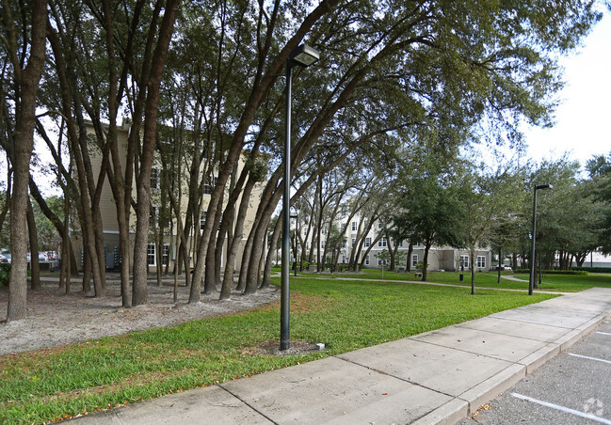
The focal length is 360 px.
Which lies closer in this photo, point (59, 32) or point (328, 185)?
point (59, 32)

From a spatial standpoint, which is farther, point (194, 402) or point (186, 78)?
point (186, 78)

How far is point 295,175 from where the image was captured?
18312 millimetres

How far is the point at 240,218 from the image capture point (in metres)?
13.8

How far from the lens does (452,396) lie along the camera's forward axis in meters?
4.14

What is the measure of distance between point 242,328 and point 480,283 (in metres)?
21.0

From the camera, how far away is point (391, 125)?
13867mm

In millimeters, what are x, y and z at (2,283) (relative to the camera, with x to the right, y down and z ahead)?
(-13370, 3135, 15836)

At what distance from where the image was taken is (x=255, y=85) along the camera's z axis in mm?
11203

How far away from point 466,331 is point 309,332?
11.2 feet

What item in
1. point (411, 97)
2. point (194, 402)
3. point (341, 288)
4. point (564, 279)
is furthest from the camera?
point (564, 279)

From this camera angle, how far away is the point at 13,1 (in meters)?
9.56

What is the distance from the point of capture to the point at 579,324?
891cm

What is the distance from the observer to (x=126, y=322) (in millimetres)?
8328

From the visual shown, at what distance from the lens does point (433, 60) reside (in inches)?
381

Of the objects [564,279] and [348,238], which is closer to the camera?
[564,279]

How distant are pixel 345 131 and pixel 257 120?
395 cm

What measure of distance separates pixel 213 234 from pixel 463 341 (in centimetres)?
868

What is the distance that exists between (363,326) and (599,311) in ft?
28.4

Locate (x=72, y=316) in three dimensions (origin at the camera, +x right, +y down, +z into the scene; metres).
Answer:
(-5.78, 2.59, 8.93)

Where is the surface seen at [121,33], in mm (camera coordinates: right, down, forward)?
(-6076, -5935, 11883)

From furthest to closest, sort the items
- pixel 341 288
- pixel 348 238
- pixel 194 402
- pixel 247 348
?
pixel 348 238 → pixel 341 288 → pixel 247 348 → pixel 194 402

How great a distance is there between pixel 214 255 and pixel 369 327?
8.11 metres
